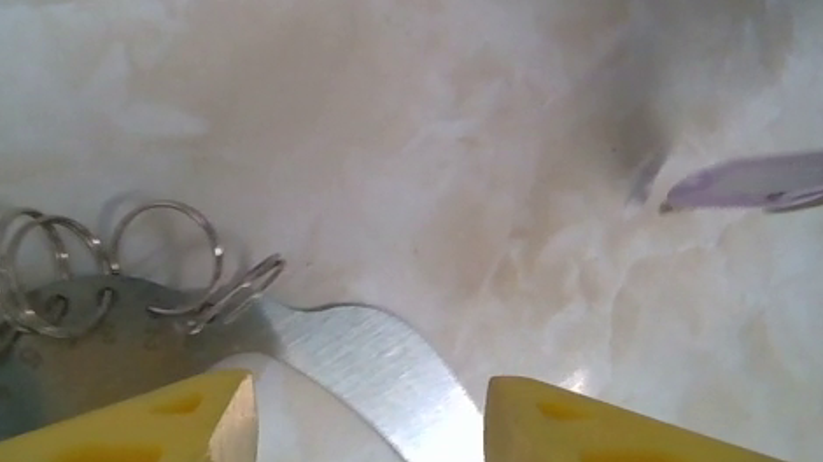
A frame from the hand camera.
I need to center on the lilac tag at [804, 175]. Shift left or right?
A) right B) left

A

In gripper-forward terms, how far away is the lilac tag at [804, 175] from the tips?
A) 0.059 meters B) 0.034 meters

A

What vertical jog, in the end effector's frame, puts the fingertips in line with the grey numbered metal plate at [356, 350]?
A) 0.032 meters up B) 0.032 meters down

B

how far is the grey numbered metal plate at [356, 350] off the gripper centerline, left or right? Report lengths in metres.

0.003 meters to the left

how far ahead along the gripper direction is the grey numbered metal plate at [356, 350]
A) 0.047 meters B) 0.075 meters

A

